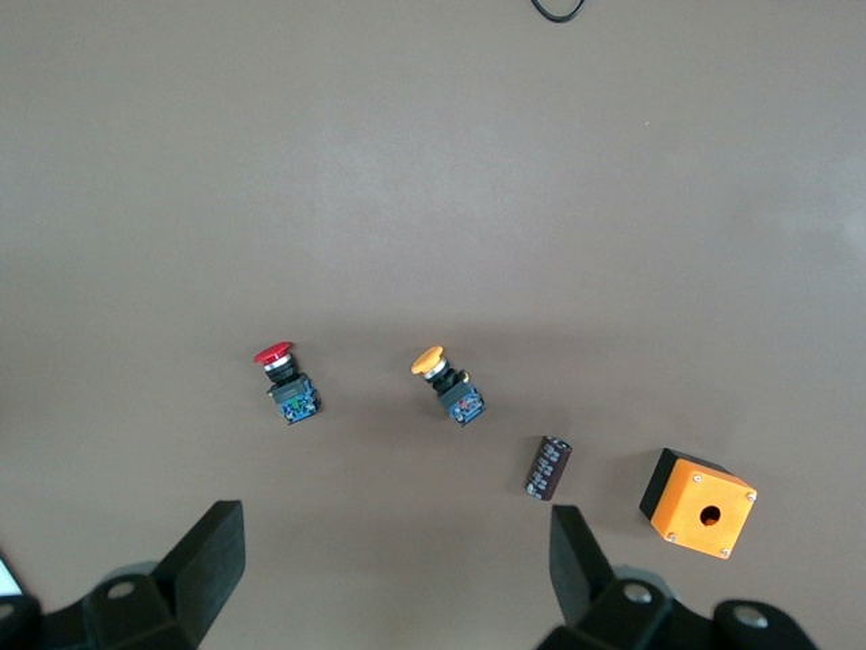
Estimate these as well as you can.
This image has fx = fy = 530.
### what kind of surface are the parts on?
A plain, smooth grey surface

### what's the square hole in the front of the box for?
The hole is round, not square; its purpose isn't shown

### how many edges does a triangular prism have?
A triangular prism has nine edges.

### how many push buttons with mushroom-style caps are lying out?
Two

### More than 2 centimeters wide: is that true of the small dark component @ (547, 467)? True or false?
True.

